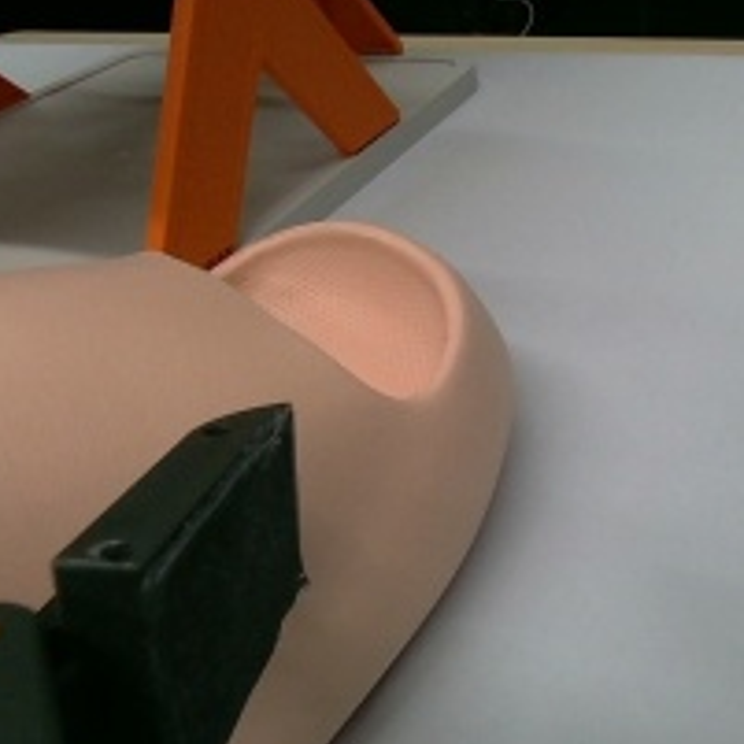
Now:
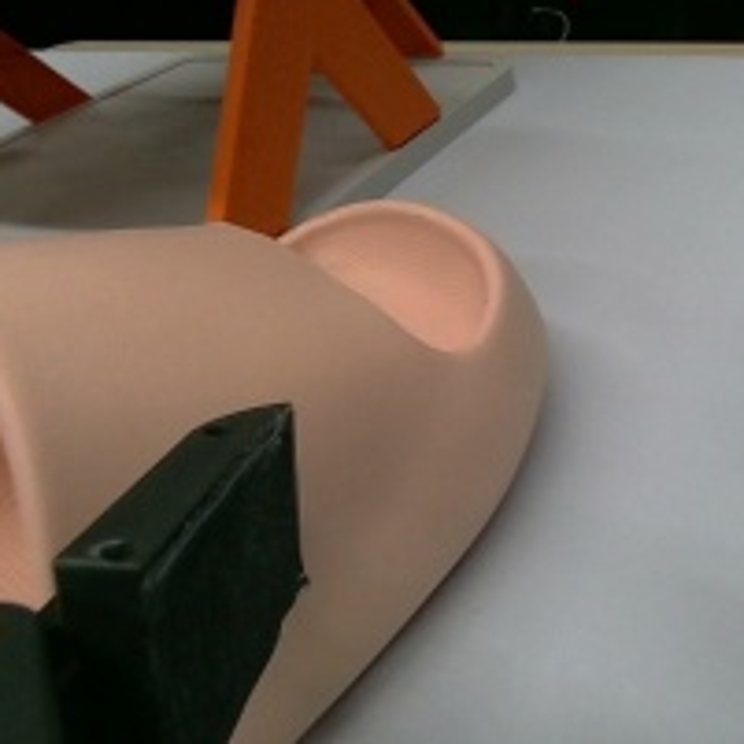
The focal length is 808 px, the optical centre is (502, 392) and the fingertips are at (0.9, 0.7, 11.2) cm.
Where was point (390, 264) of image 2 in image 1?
[343, 292]
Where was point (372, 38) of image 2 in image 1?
[323, 38]
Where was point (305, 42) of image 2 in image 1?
[250, 45]
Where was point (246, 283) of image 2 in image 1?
[176, 323]
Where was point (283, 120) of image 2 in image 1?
[228, 130]
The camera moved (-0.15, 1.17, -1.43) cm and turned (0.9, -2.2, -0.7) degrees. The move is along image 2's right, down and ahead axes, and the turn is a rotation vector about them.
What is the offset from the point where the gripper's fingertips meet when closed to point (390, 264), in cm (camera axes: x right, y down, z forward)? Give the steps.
Same point in image 1: (343, 292)
Lens distortion: small
Corrected for the turn = (343, 292) rotated by (-0.9, 2.2, 0.7) degrees = (376, 304)
Parallax in y = 304 - 264 = 40 px
Pixels from centre = 304 - 392 = -88 px
Depth = (focal length * move down - pixels from centre * move ahead) / parallax = (808 * 1.17 - (-88) * (-1.43)) / 40 = (945.36 - 125.84) / 40 = 819.52 / 40 = 20.5 cm
Right of the camera = (x - centre x) * depth / focal length = (390 - 502) * 20.5 / 808 = -2.8 cm
Down from the camera = (y - centre y) * depth / focal length = (264 - 392) * 20.5 / 808 = -3.2 cm
From the fingertips = (right, down, depth) - fingertips = (-2.8, -3.2, 20.5) - (0.9, 0.7, 11.2) = (-3.7, -3.9, 9.3) cm
Is that point where the fingertips would close? no
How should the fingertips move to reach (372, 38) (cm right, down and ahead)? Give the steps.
Same point in image 1: (323, 38)
Lens distortion: small, but the parallax is too slight for a reliable depth
Depth ~ 30.1 cm
Right of the camera = (x - centre x) * depth / focal length = (372 - 502) * 30.1 / 808 = -4.8 cm
Down from the camera = (y - centre y) * depth / focal length = (38 - 392) * 30.1 / 808 = -13.2 cm
From the fingertips = (right, down, depth) - fingertips = (-4.8, -13.2, 30.1) - (0.9, 0.7, 11.2) = (-5.7, -13.9, 18.9) cm
Is that point where the fingertips would close? no
